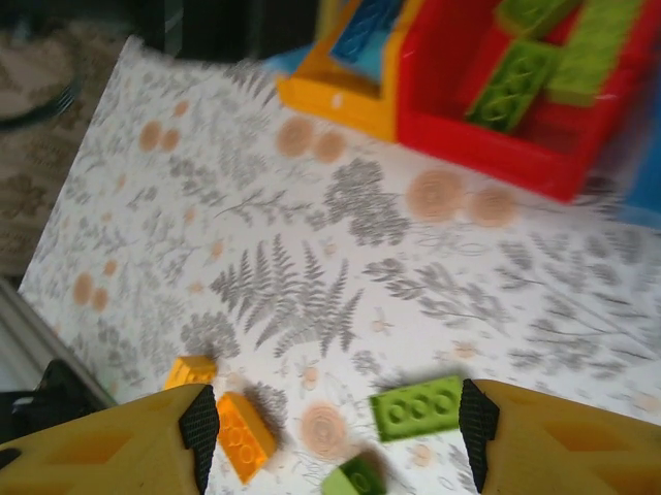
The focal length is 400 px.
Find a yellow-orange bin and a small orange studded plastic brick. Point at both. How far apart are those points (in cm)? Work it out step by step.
Yellow-orange bin: at (324, 90), depth: about 30.4 cm
Small orange studded plastic brick: at (246, 442), depth: about 30.9 cm
Gap in the image plane: about 27.7 cm
Depth gap = 30.9 - 30.4 = 0.5 cm
Straight-line distance = sqrt(gap in the image plane^2 + depth gap^2) = sqrt(27.7^2 + 0.5^2) = 27.7 cm
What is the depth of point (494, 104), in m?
0.262
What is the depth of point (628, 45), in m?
0.186
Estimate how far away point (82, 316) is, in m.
0.477
